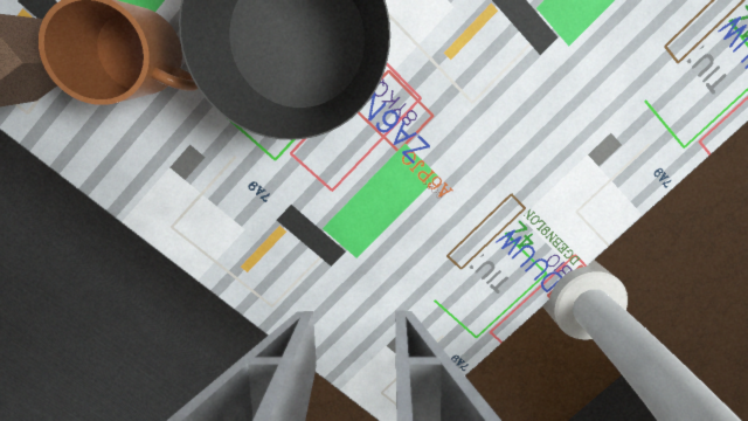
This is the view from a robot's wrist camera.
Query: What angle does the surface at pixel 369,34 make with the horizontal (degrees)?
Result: 79
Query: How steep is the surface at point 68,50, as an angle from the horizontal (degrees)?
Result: 90
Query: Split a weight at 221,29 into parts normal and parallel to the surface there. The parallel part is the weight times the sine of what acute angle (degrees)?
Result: 79
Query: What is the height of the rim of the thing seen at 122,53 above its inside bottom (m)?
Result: 0.097
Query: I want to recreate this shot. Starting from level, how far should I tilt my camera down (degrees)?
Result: 73
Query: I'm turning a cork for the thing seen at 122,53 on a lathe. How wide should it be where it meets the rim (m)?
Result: 0.078
